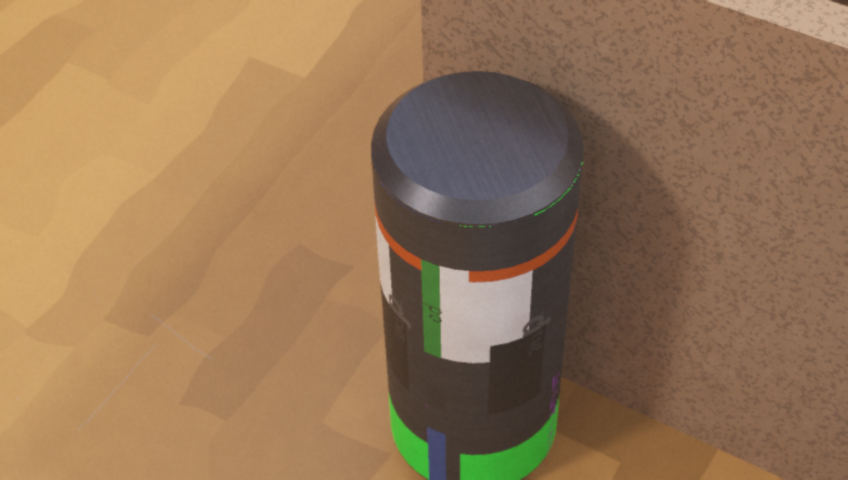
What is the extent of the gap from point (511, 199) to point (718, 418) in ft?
0.448

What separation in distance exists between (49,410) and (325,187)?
0.131 metres

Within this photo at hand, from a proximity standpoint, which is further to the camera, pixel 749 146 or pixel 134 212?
pixel 134 212

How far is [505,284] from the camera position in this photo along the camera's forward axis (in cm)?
33.5

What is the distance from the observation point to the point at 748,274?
36.2 centimetres

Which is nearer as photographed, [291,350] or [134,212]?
[291,350]

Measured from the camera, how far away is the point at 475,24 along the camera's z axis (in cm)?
35.1

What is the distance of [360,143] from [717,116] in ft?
0.695

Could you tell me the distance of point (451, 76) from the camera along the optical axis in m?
0.344

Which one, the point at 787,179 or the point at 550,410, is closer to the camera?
the point at 787,179

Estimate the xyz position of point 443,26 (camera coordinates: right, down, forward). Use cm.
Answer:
(0.5, -5.7, 35.8)

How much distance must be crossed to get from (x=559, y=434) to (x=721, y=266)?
93 mm

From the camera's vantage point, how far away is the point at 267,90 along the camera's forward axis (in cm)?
53.7

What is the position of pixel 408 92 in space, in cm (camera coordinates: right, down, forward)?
(-0.4, -3.8, 34.1)

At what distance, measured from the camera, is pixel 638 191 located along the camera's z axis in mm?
362

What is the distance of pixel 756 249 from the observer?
354mm

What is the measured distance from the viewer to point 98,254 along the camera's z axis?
1.586 ft

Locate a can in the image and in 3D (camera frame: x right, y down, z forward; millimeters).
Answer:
[475,270], at (13, 8, 330)
